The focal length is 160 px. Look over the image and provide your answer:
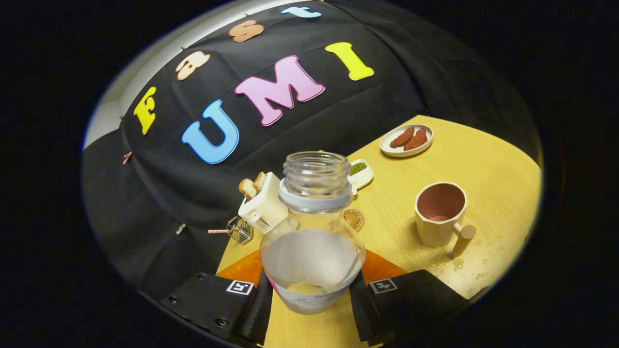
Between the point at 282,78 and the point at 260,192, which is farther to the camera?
the point at 282,78

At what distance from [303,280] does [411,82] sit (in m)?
1.107

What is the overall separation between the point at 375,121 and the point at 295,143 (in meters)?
0.429

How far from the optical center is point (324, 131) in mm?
717

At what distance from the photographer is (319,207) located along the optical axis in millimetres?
73

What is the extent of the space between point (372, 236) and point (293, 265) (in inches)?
10.52

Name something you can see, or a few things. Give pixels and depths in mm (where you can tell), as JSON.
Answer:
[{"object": "white toaster", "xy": [263, 205], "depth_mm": 401}, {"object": "beige cup", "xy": [441, 214], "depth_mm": 210}, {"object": "round cork coaster", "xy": [354, 219], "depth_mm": 357}, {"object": "clear bottle", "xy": [313, 237]}, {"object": "small wire rack", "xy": [239, 230]}, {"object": "wooden table", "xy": [493, 159]}]

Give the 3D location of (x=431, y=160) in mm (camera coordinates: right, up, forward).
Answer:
(337, 66, 356)

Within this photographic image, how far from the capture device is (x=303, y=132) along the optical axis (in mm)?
708

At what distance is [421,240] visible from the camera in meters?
0.207

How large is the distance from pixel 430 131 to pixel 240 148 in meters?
0.820

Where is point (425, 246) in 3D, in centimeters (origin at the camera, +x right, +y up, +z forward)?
(19.0, -12.8, 19.3)

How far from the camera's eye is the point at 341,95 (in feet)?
2.127

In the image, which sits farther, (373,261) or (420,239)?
(420,239)

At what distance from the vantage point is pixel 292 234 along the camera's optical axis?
8.4 centimetres

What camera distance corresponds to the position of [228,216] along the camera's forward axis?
0.837m

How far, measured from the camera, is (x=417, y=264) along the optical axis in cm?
17.5

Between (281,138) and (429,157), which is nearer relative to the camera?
(429,157)
